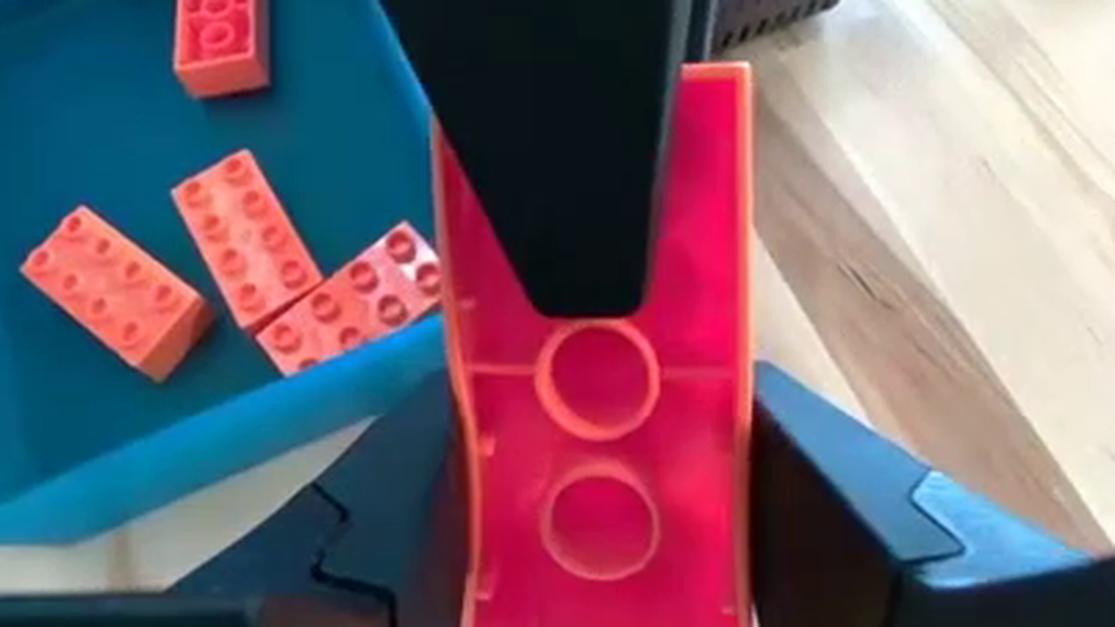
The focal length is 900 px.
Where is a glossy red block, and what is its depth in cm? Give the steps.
Position in the image: (603, 400)
Edge pixels: (450, 368), (750, 368)
Size in the image = 750 − 450 = 300 px
Actual size ≈ 3.0 cm
Depth = focal length × actual size ÷ size in the image = 900 × 3.0 ÷ 300 = 9.0 cm
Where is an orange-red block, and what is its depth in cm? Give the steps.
Position in the image: (104, 278)
Edge pixels: (87, 329), (147, 257)
Size in the image = √((147 − 87)² + (329 − 257)²) = 94 px
Actual size ≈ 3.1 cm
Depth = focal length × actual size ÷ size in the image = 900 × 3.1 ÷ 94 = 29.7 cm
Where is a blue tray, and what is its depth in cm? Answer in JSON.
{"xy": [18, 112], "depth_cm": 37.1}
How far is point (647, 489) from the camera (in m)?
0.090
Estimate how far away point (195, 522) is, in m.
0.289
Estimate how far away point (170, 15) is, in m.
0.385
